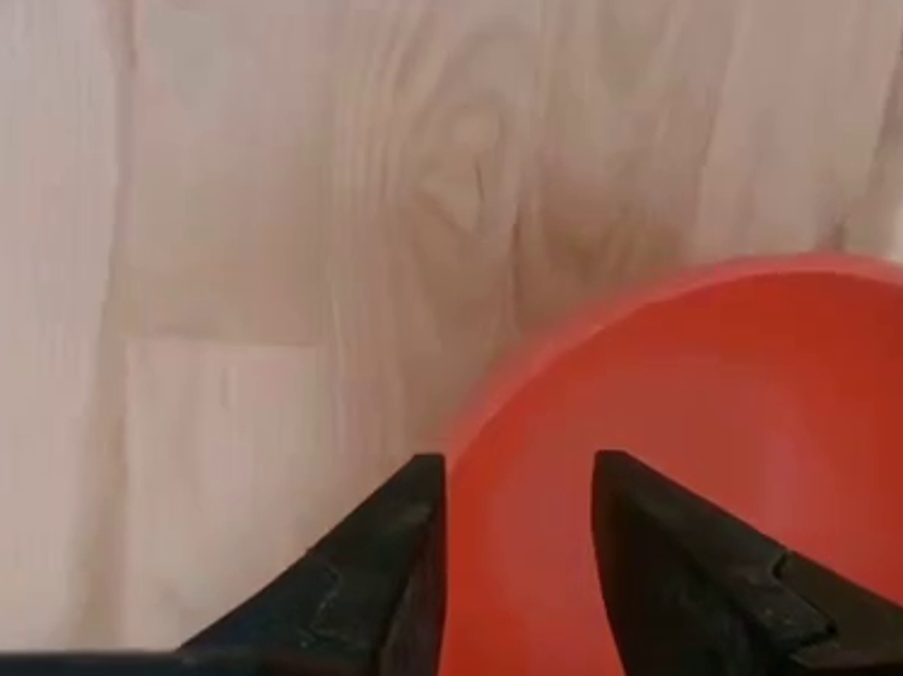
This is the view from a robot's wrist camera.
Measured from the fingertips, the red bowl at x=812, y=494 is 0.133 m away.
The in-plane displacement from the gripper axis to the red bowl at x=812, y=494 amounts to 0.086 m right and 0.051 m down.
